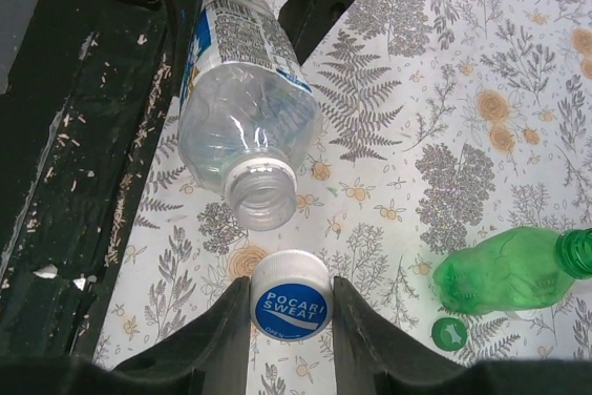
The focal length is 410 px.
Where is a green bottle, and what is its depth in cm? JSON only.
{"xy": [524, 267], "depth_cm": 28.0}
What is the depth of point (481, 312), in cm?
35.3
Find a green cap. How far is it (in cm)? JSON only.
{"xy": [449, 332], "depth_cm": 37.0}
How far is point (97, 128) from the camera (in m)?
0.38
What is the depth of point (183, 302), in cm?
34.8
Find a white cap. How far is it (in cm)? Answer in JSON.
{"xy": [291, 285], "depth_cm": 13.1}
